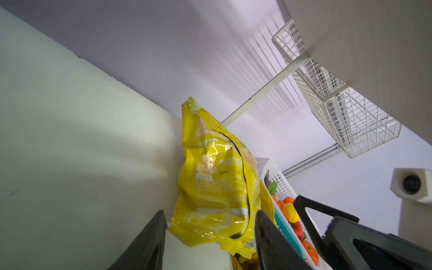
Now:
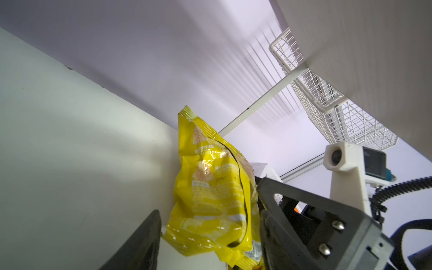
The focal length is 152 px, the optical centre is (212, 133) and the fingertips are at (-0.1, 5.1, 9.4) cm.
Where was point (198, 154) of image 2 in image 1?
[202, 147]
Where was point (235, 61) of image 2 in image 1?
[237, 53]
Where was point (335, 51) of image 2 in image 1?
[335, 39]
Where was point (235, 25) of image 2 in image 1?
[238, 17]
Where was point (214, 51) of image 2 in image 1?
[217, 44]
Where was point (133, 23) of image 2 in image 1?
[138, 16]
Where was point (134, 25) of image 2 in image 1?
[139, 18]
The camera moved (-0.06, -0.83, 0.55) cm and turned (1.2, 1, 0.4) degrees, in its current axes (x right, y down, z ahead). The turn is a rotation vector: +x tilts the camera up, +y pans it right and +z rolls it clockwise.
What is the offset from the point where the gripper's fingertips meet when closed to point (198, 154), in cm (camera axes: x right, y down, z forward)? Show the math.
Same point in image 1: (202, 147)
Lens distortion: small, but non-square pixels can throw off triangulation
Depth ≈ 13.6 cm
Right of the camera = (x - centre x) · depth / focal length = (198 - 212) · 13.6 / 152 = -1.3 cm
Down from the camera = (y - centre y) · depth / focal length = (154 - 133) · 13.6 / 152 = 1.9 cm
Offset = (right, down, depth) - fingertips = (-1.3, 1.9, 13.6) - (-0.1, 5.1, 9.4) = (-1.2, -3.2, 4.2) cm
Is that point where the fingertips would close? no
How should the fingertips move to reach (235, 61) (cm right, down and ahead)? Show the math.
Same point in image 1: (237, 53)
Lens distortion: small
Corrected for the turn = (237, 53) rotated by (-1.2, -1, -0.4) degrees = (233, 57)
Shift in y = 57 - 61 = -4 px, too small to triangulate
Depth ≈ 28.8 cm
Right of the camera ≈ 4.4 cm
Down from the camera ≈ -12.7 cm
Offset = (right, down, depth) - fingertips = (4.4, -12.7, 28.8) - (-0.1, 5.1, 9.4) = (4.5, -17.8, 19.4) cm
Is that point where the fingertips would close? no
